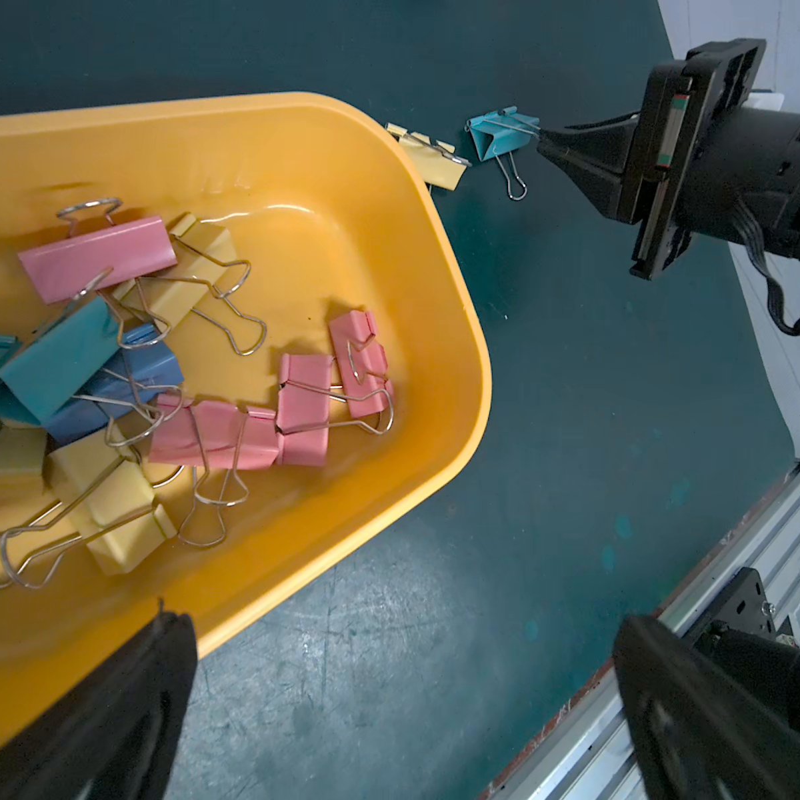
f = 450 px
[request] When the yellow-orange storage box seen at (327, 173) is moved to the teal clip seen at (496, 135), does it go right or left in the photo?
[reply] right
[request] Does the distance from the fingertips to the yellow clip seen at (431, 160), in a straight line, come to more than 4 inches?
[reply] Yes
